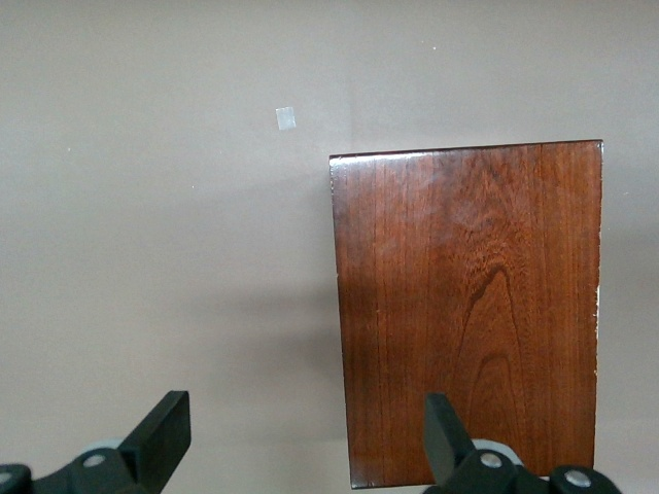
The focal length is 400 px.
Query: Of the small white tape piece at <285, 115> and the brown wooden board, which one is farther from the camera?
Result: The small white tape piece.
